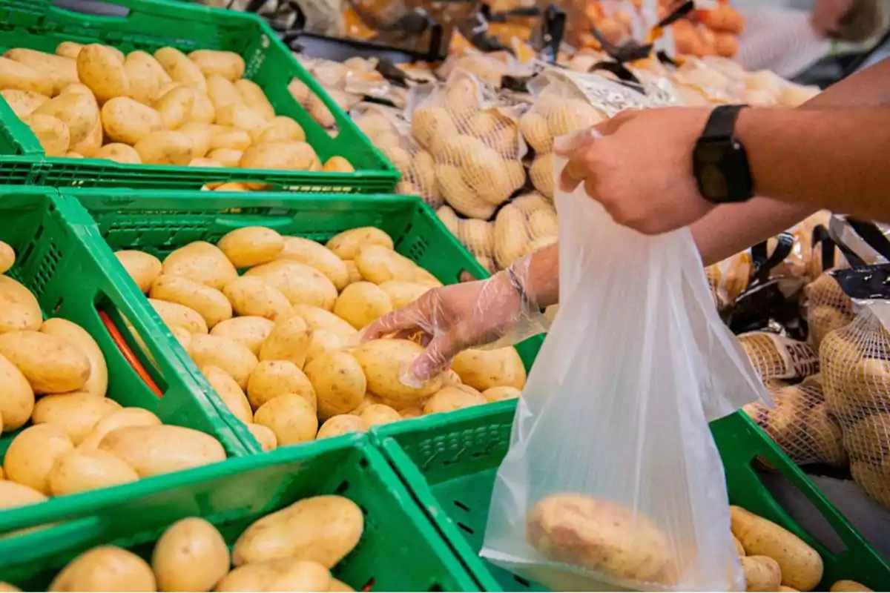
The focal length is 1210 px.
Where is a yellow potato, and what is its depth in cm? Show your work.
Position in the image: (302, 531)
Edge pixels: (231, 549), (363, 519)
Span in pixels = √((363 - 231)² + (549 - 519)²) = 135 px
Real span ≈ 9.8 cm
Depth = focal length · real span / span in pixels = 1210 · 9.8 / 135 = 87.8 cm
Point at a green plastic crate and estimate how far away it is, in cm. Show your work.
Position in the image: (279, 214)
Edge pixels: (62, 193), (475, 261)
Span in pixels = √((475 - 62)² + (261 - 193)²) = 419 px
Real span ≈ 44.5 cm
Depth = focal length · real span / span in pixels = 1210 · 44.5 / 419 = 128.5 cm
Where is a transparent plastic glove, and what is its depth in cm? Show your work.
Position in the image: (466, 318)
Edge pixels: (362, 339), (533, 297)
Span in pixels = √((533 - 362)² + (339 - 297)²) = 176 px
Real span ≈ 16.3 cm
Depth = focal length · real span / span in pixels = 1210 · 16.3 / 176 = 112.1 cm
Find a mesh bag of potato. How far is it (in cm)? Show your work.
Position in the image: (470, 146)
Edge pixels: (449, 78), (493, 213)
Span in pixels = √((493 - 449)² + (213 - 78)²) = 142 px
Real span ≈ 17.8 cm
Depth = focal length · real span / span in pixels = 1210 · 17.8 / 142 = 151.7 cm
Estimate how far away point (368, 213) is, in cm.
140.1
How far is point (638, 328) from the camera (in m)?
0.93
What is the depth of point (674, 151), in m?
0.85
